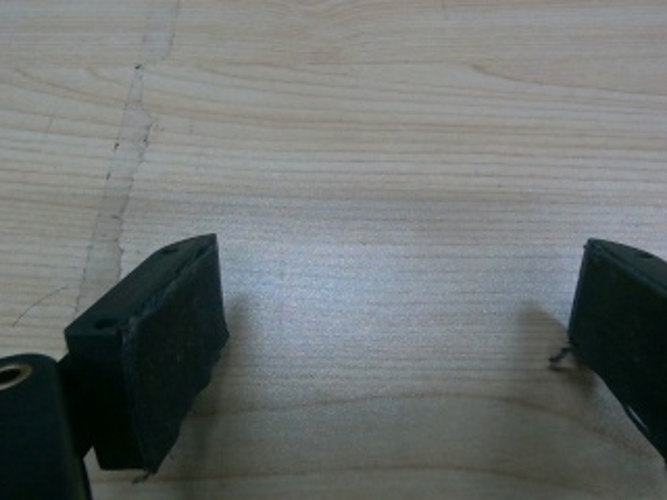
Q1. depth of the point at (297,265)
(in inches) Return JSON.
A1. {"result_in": 4.5}

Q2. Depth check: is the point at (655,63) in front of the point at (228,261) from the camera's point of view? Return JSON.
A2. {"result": false}

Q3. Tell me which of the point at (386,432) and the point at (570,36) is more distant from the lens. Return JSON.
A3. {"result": "point at (570,36)"}

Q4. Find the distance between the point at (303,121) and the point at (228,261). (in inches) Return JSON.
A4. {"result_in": 1.9}

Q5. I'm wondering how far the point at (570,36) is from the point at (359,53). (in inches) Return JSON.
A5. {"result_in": 2.8}

